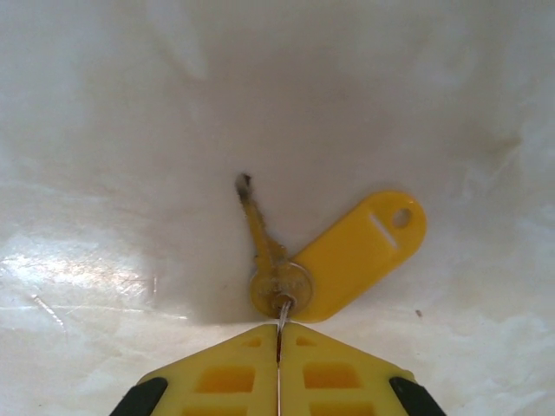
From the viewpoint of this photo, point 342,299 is 10.1 cm away.
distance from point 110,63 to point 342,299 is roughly 8.5 cm
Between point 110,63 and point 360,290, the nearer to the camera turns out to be point 110,63.
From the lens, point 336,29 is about 7.7 cm away.
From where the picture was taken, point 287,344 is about 7.7 cm away.
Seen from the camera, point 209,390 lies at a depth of 7.1 cm.
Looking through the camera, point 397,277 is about 10.3 cm away.
